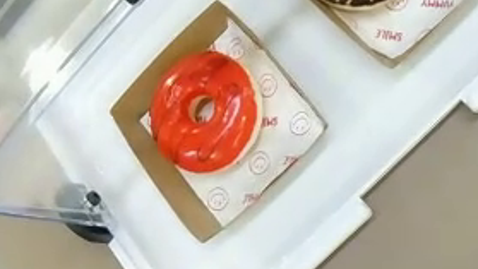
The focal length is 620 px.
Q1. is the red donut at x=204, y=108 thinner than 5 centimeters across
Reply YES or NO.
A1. NO

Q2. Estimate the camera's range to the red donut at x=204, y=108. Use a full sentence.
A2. The estimated depth of the red donut at x=204, y=108 from the camera is 465 millimeters.

